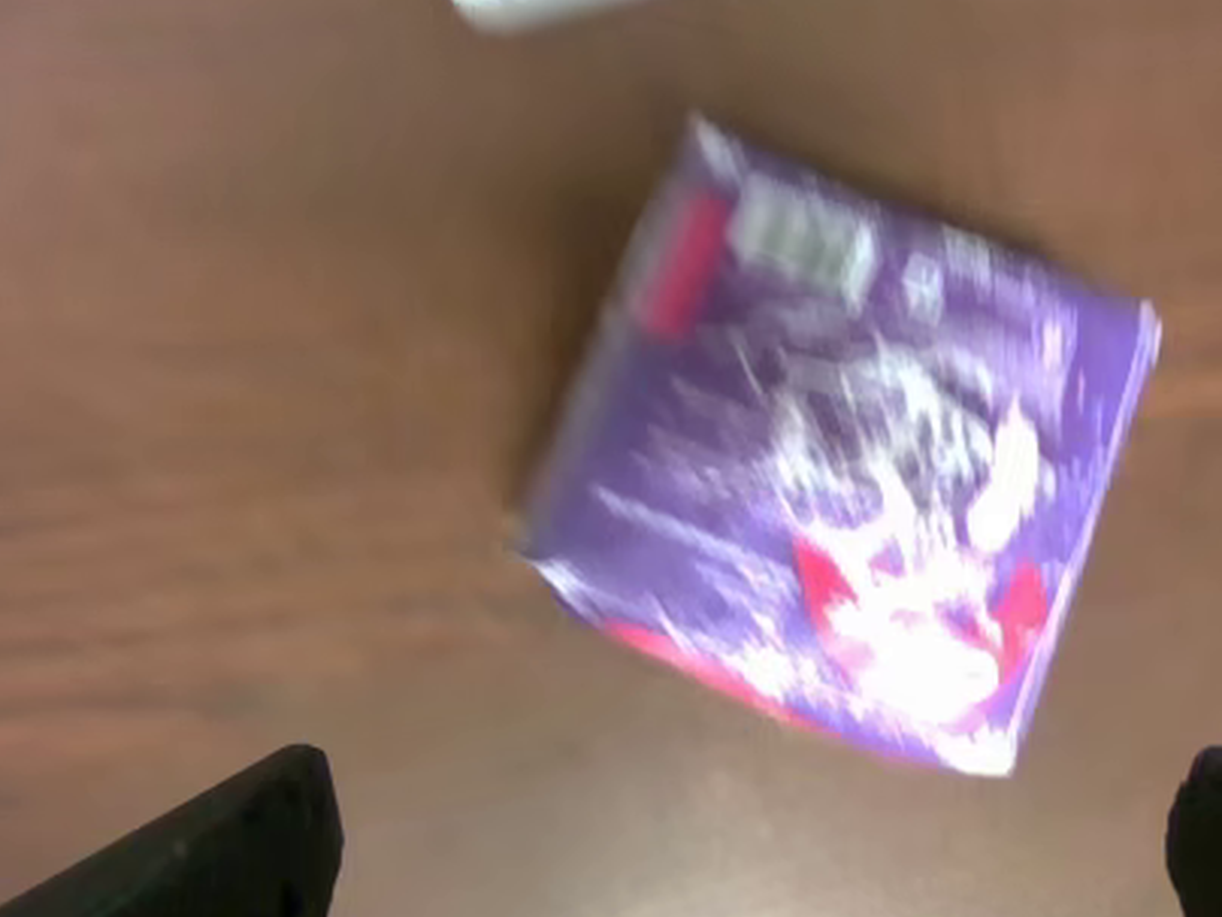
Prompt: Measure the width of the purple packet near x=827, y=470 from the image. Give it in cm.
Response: 12.6

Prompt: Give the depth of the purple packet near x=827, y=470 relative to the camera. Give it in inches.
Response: 8.7

